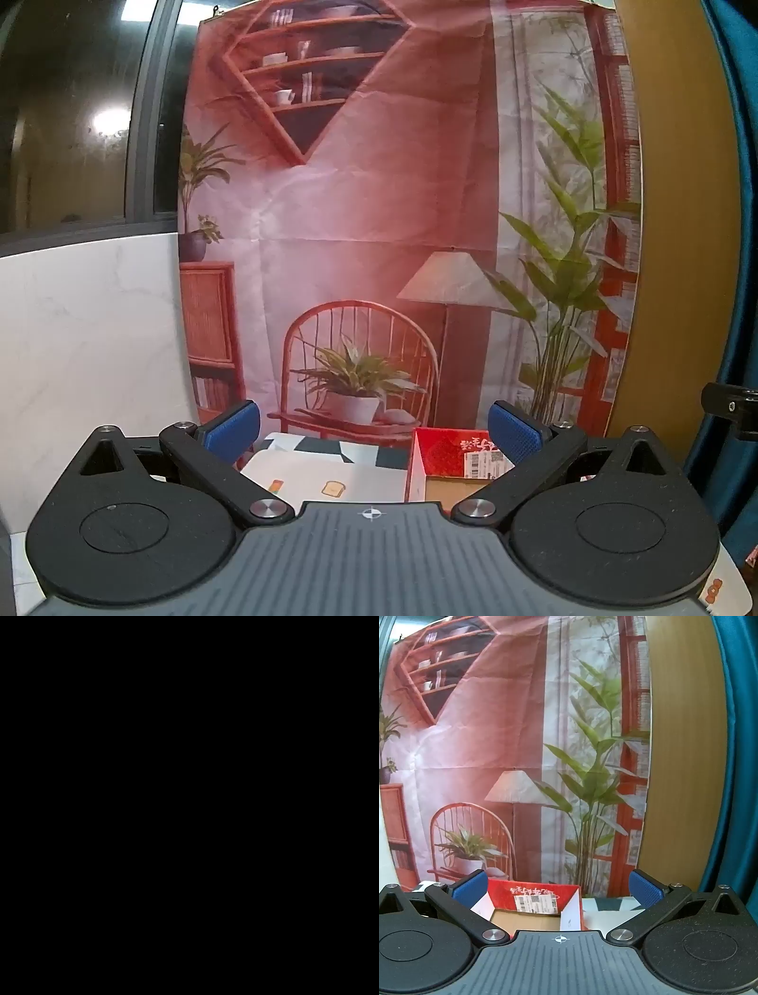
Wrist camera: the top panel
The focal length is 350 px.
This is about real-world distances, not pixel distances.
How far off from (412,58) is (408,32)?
81 millimetres

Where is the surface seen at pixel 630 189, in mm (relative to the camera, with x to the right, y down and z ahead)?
(633, -322, 658)

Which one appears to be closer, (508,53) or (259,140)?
(508,53)

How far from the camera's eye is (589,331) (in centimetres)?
77.0

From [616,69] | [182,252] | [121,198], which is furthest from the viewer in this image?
[121,198]

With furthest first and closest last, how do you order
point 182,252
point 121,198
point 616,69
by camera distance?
point 121,198 > point 182,252 > point 616,69

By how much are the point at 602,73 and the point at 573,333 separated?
0.691 metres

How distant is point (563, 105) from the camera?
2.120 feet

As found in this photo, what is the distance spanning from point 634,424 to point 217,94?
1.475 m

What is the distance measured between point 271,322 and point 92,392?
2.315 ft

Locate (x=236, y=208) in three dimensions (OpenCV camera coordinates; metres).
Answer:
(-0.358, -0.292, 0.849)

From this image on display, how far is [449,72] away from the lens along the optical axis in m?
0.669

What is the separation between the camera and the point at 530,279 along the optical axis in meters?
0.770

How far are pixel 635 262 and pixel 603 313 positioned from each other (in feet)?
0.525

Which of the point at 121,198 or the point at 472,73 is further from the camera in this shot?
the point at 121,198

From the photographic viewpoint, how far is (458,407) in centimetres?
88.7

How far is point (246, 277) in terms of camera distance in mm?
891

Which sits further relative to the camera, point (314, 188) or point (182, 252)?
point (182, 252)

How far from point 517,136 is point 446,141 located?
16.8 cm

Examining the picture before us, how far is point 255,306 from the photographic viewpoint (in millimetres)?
907

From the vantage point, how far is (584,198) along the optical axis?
27.35 inches

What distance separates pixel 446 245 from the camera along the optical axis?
787 mm

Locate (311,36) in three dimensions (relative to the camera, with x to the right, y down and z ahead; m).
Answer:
(-0.160, -0.731, 0.688)
